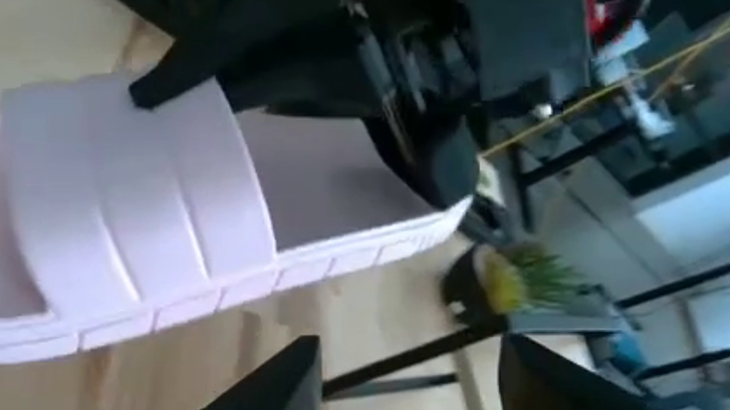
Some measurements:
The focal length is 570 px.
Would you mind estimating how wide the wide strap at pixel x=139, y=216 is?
~7.2 centimeters.
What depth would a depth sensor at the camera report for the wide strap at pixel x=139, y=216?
~17.5 centimeters.
